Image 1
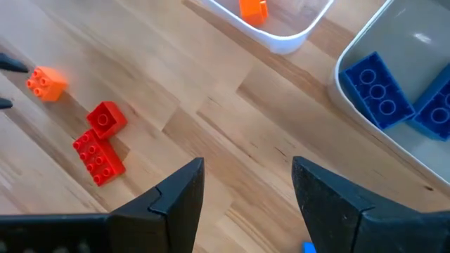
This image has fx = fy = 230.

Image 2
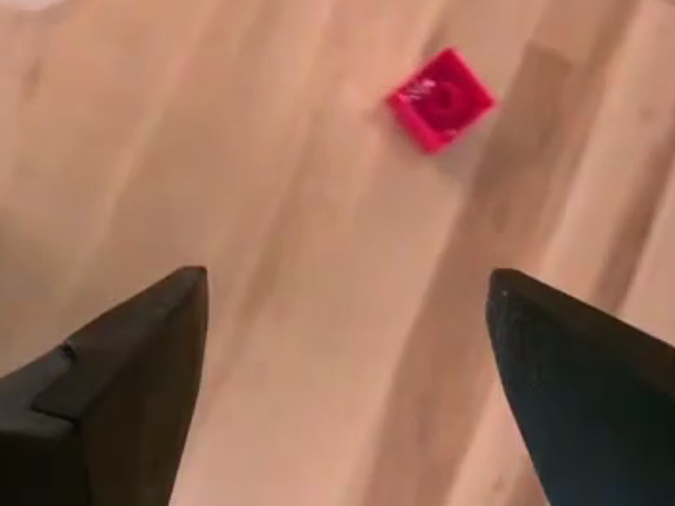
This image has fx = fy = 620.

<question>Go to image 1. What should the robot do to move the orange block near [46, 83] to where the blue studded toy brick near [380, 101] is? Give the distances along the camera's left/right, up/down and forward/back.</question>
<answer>0.364 meters to the right; 0.032 meters down; 0.078 meters back.</answer>
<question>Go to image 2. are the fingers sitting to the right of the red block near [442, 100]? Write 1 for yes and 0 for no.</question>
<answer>0</answer>
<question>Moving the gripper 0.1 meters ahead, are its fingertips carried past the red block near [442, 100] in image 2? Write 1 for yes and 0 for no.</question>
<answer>0</answer>
